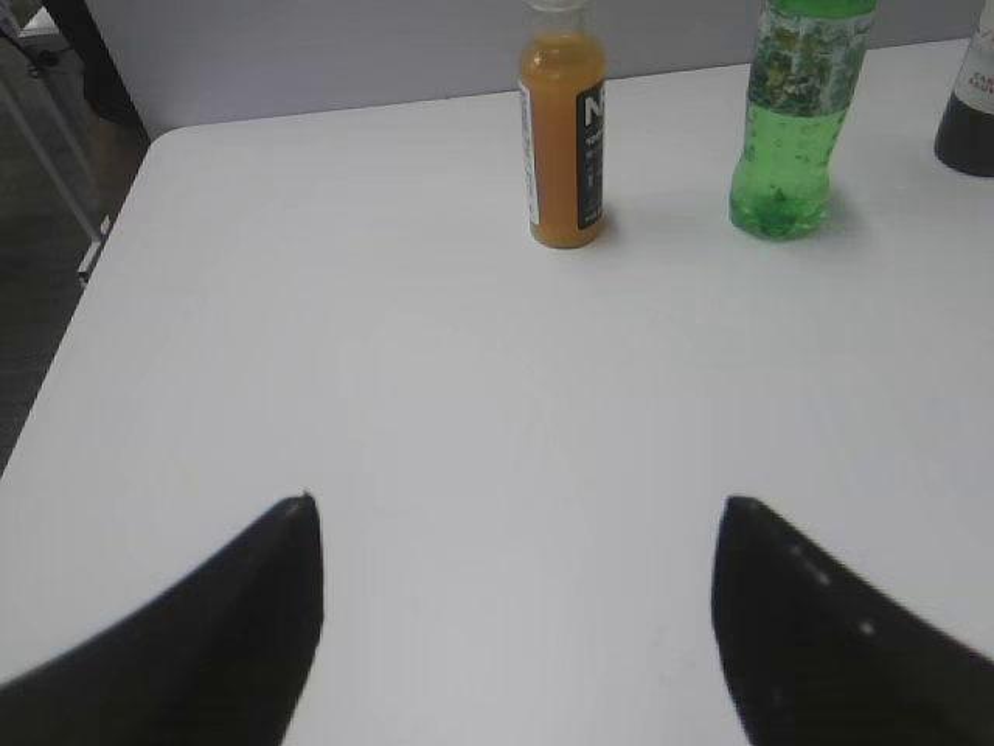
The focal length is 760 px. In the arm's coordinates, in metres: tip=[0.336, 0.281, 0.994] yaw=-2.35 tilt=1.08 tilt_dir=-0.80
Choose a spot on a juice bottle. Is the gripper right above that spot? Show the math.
Juice bottle: at (564, 66)
Spot straight below the gripper: below the image
Gap right in the image ≈ 0.032 m
Gap up in the image ≈ 0.322 m
Image right, in the arm's axes = (cos(yaw), sin(yaw)) = (cos(-2.35), sin(-2.35)) = (-0.703, -0.711)
Image up, in the arm's axes = (-sin(yaw), cos(yaw)) = (0.711, -0.703)
Move = gap right × image right + gap up × image up = 0.032 × (-0.703, -0.711) + 0.322 × (0.711, -0.703) = (0.206, -0.249) m
New position = tip + move = (0.336, 0.281) + (0.206, -0.249) = (0.542, 0.032) m
Distance to move = √(0.206² + (-0.249)²) = 0.323 m
Lined up (within 0.02 m)? 0.323 ≥ 0.02, so no
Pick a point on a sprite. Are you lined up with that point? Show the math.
Sprite: at (813, 39)
Spot straight below the gripper: below the image
Gap right in the image ≈ 0.148 m
Gap up in the image ≈ 0.305 m
Image right, in the arm's axes = (cos(yaw), sin(yaw)) = (cos(-2.35), sin(-2.35)) = (-0.703, -0.711)
Image up, in the arm's axes = (-sin(yaw), cos(yaw)) = (0.711, -0.703)
Move = gap right × image right + gap up × image up = 0.148 × (-0.703, -0.711) + 0.305 × (0.711, -0.703) = (0.113, -0.320) m
New position = tip + move = (0.336, 0.281) + (0.113, -0.320) = (0.449, -0.039) m
Distance to move = √(0.113² + (-0.320)²) = 0.339 m
Lined up (within 0.02 m)? 0.339 ≥ 0.02, so no
